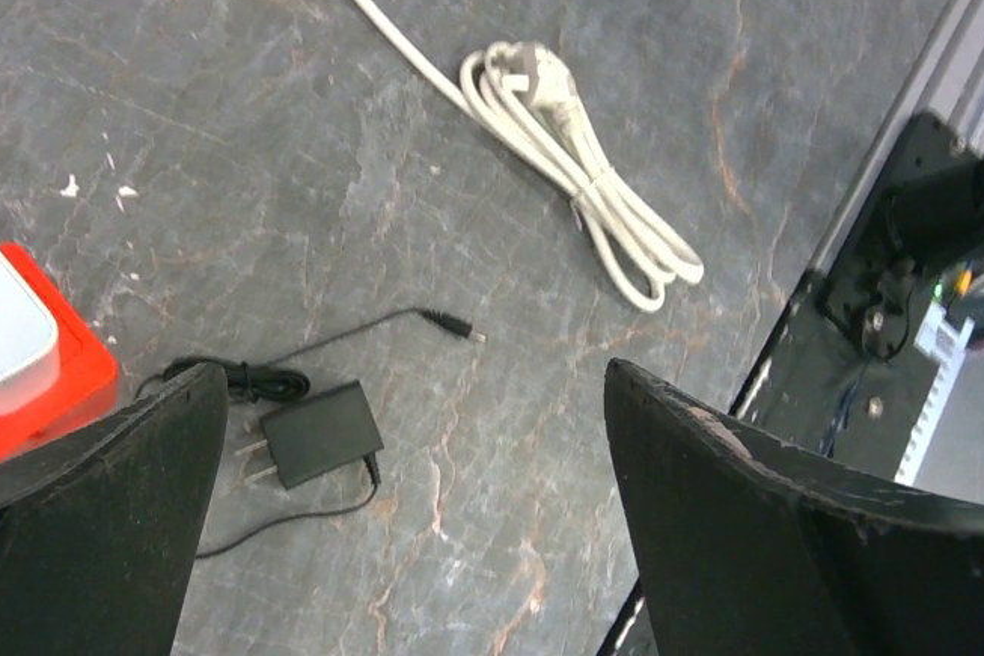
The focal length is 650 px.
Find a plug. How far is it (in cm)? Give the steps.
Pixel: (320, 433)
Opposite edges: (295, 405), (320, 476)
Size in the image = √((320 − 295)² + (476 − 405)²) = 75 px
Actual size ≈ 3.3 cm
Distance = focal length × actual size ÷ size in the image = 650 × 3.3 ÷ 75 = 28.6 cm
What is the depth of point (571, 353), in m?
0.364
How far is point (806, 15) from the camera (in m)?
0.473
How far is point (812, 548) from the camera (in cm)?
7.0
